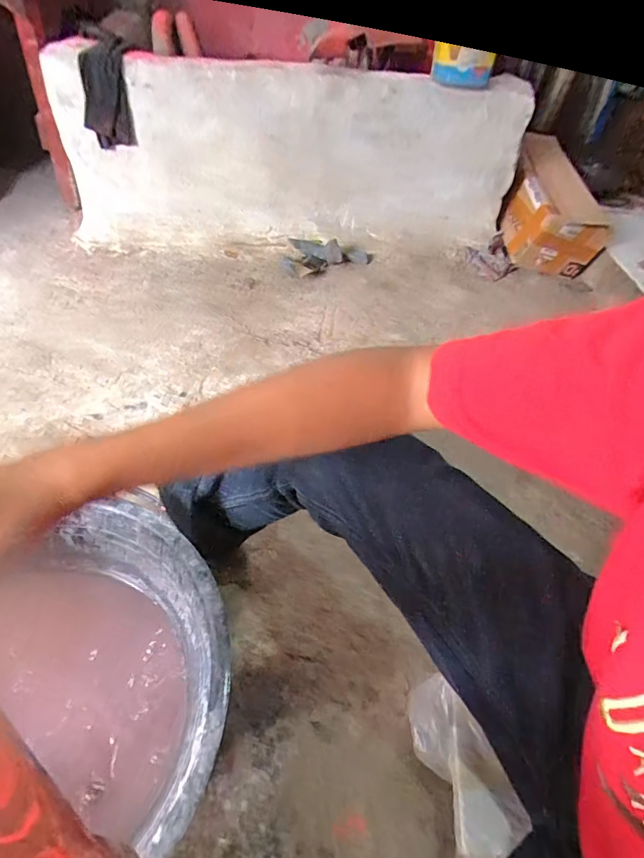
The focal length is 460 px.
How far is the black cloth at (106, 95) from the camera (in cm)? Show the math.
Edge pixels: (97, 27), (109, 150)
Physical size ≈ 31.2 cm
Size in pixels = √((109 − 97)² + (150 − 27)²) = 124 px
Distance = focal length × physical size / size in pixels = 460 × 31.2 / 124 = 115.7 cm
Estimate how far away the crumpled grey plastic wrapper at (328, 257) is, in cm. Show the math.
Edge pixels: (285, 256), (373, 259)
Physical size ≈ 26.9 cm
Size in pixels = √((373 − 285)² + (259 − 256)²) = 88 px
Distance = focal length × physical size / size in pixels = 460 × 26.9 / 88 = 140.6 cm
